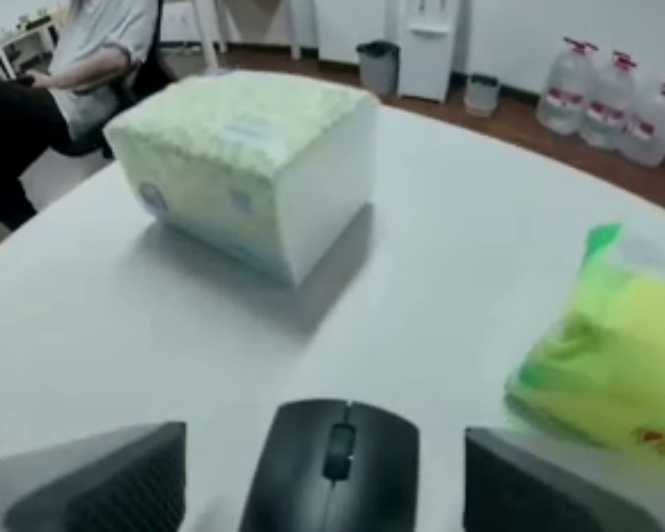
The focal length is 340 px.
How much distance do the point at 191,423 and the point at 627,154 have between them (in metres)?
2.415

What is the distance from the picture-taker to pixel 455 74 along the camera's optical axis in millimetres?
2161

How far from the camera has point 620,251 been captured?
0.123 m

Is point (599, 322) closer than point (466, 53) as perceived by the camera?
Yes

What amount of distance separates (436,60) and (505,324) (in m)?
2.148

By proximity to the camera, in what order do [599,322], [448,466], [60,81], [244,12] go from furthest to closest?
[244,12]
[60,81]
[448,466]
[599,322]

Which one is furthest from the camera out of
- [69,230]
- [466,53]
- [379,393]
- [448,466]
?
[466,53]

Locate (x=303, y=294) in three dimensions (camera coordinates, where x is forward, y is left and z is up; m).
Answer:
(0.189, 0.016, -0.016)

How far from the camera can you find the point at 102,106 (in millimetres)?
1064

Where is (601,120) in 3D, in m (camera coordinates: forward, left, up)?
(1.591, -1.524, 0.818)

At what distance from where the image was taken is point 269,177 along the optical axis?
133 mm

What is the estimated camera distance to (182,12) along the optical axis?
3.040m

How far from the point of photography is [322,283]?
0.194m

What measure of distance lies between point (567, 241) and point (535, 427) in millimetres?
131

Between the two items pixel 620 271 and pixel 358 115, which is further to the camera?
pixel 358 115

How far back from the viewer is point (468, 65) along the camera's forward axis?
6.754 feet

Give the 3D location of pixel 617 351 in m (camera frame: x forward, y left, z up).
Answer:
(0.104, -0.103, -0.031)

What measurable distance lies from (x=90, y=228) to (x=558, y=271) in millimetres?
331

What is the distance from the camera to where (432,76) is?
192.8 centimetres

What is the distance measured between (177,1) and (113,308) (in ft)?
8.015

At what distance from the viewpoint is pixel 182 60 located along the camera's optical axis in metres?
3.094

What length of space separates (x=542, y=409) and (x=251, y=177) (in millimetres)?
163

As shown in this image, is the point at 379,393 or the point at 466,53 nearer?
the point at 379,393
